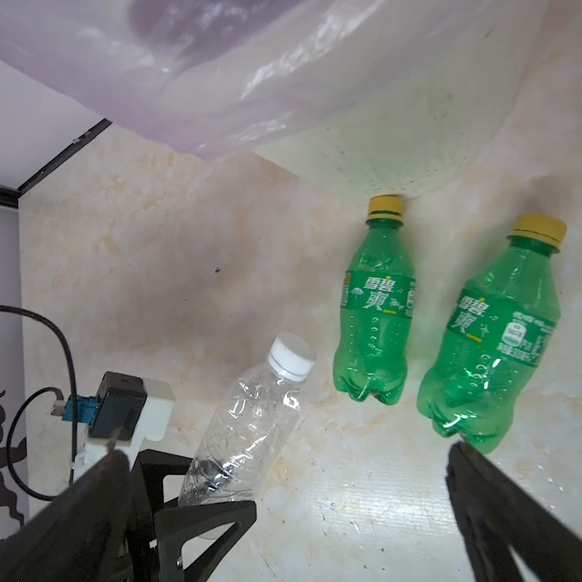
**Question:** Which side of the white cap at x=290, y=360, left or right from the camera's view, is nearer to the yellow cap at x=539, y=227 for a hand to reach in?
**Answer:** right

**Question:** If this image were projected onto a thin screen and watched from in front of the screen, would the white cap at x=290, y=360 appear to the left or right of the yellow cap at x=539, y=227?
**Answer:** left

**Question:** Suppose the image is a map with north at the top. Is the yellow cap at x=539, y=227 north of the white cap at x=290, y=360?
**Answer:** yes

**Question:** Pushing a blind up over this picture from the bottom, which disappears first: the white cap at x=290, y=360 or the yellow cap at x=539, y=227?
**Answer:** the white cap

